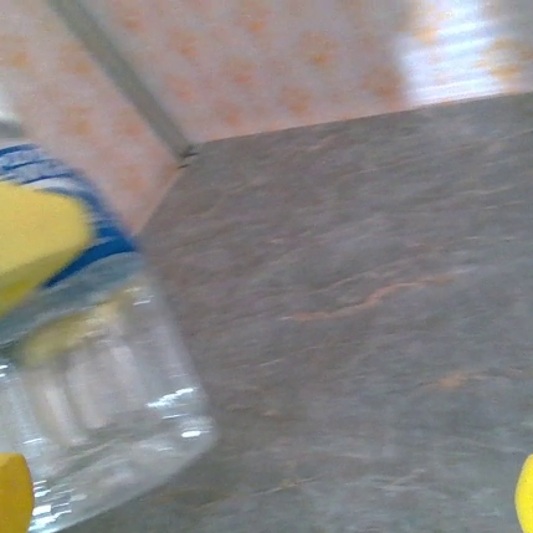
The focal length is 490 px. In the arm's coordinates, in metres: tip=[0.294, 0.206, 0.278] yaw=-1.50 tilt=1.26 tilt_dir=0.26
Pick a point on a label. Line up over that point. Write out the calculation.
Label: at (21, 164)
Going straight down, the gripper lands: below the image
Gap right in the image ≈ -0.072 m
Gap up in the image ≈ 0.104 m
Image right, in the arm's axes = (cos(yaw), sin(yaw)) = (cos(-1.50), sin(-1.50)) = (0.071, -0.997)
Image up, in the arm's axes = (-sin(yaw), cos(yaw)) = (0.997, 0.071)
Move = gap right · image right + gap up · image up = -0.072 · (0.071, -0.997) + 0.104 · (0.997, 0.071) = (0.099, 0.079) m
Target = tip + move = (0.294, 0.206) + (0.099, 0.079) = (0.393, 0.285) m
Distance to move = √(0.099² + 0.079²) = 0.127 m
Lined up before the move (within 0.02 m)? 0.127 ≥ 0.02, so no
